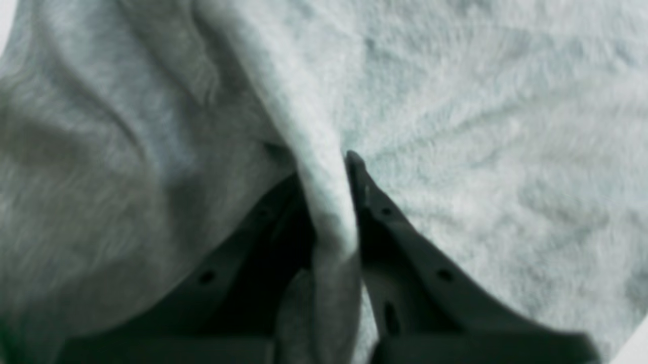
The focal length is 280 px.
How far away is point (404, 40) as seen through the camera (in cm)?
12.1

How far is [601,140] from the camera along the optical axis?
127 millimetres

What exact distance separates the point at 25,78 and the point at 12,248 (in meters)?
0.065

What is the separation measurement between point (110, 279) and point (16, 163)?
5.7 centimetres

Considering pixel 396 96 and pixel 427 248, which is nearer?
pixel 427 248

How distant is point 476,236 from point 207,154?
123mm

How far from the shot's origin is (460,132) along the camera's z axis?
4.93 inches

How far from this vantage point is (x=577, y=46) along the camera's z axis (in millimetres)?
128

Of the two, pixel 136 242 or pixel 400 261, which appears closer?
pixel 400 261

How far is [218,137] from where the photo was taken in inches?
4.49

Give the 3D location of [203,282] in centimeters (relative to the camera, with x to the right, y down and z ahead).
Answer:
(-2.8, 2.2, 6.2)

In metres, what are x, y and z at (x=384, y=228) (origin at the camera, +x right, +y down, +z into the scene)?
(0.016, 0.012, 0.078)

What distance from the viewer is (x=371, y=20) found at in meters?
0.120

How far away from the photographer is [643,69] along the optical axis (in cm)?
12.7

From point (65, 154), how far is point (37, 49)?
0.138 ft

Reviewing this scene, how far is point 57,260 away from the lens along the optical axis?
10.3 cm

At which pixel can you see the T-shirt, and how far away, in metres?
(455,126), 0.125 metres
